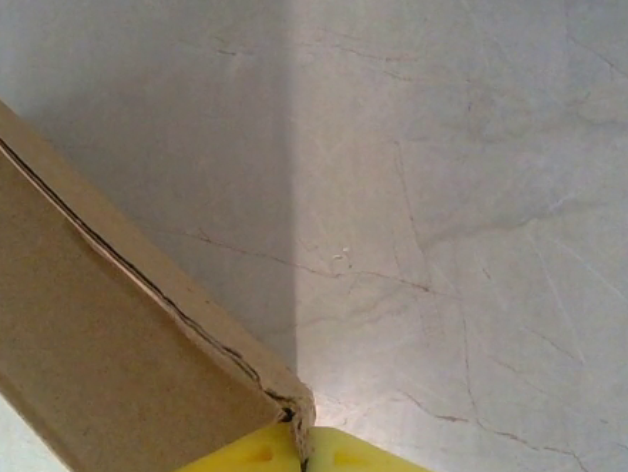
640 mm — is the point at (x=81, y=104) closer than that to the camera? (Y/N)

Y

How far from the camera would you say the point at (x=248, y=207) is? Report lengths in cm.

24.0 cm

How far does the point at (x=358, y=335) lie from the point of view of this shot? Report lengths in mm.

232 mm

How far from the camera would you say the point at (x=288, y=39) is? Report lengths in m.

0.224 m

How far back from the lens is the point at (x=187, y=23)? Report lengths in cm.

23.6 cm

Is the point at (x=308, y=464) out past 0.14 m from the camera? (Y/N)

N

